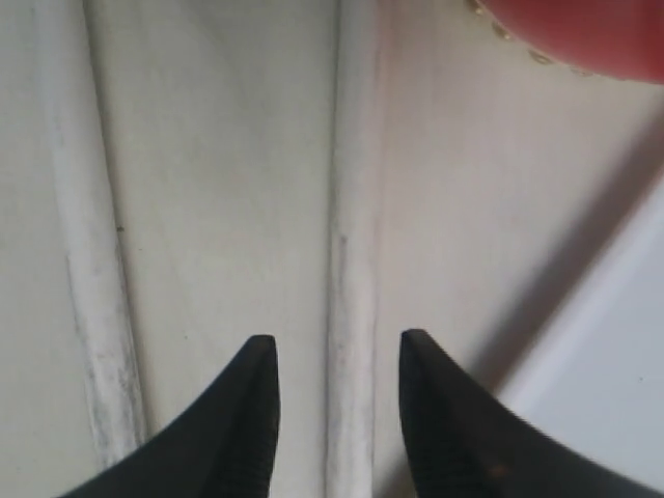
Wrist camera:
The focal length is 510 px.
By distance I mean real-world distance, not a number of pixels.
- dist the spot at [642, 169] to the spot at [233, 382]? Tell me briefly.
- Estimated: 14.6 centimetres.
- dist the spot at [544, 210] to the spot at [231, 419]? Tell me briefly.
- Estimated: 12.3 centimetres.
- dist the spot at [63, 343] to the spot at [121, 434]? Tell me briefly.
- Estimated: 3.1 centimetres.
- Would the spot at [63, 343] be more than 23 centimetres from the camera in this shot? Answer yes or no.
- no
